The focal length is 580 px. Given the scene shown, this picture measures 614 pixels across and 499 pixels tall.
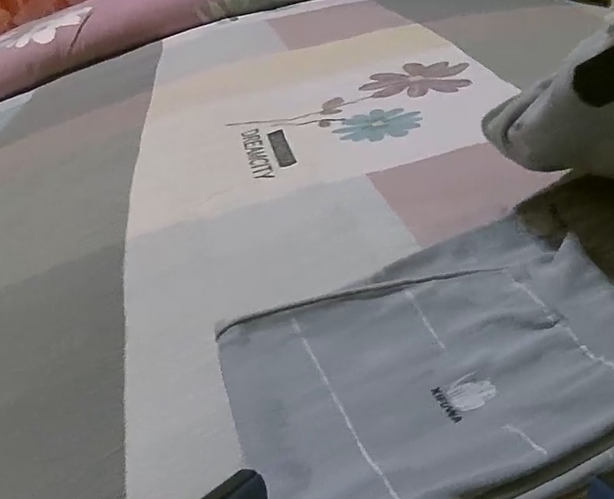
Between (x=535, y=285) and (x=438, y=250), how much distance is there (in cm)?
6.1

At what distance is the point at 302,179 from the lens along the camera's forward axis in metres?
0.415

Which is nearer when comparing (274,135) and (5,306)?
(5,306)

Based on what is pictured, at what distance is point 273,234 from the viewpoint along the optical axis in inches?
14.23

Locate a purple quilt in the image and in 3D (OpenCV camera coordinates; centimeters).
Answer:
(120, 10), at (-34.1, -42.4, 93.3)

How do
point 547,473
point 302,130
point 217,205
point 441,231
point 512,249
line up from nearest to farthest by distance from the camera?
point 547,473 < point 512,249 < point 441,231 < point 217,205 < point 302,130

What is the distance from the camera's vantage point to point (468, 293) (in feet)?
0.852

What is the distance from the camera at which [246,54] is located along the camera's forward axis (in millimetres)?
733

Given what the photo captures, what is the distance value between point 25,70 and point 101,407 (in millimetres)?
858

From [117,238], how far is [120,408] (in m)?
0.162

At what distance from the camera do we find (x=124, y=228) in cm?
41.0

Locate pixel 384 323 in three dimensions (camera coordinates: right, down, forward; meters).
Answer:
(0.035, 0.033, 0.259)

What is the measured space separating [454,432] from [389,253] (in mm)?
133

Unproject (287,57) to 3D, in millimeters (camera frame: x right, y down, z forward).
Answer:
(-31, -234, 685)

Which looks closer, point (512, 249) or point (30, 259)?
point (512, 249)

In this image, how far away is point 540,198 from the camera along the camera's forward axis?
325mm

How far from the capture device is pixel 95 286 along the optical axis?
35.9cm

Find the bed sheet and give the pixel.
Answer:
(42, 283)

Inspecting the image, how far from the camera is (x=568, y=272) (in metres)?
0.252
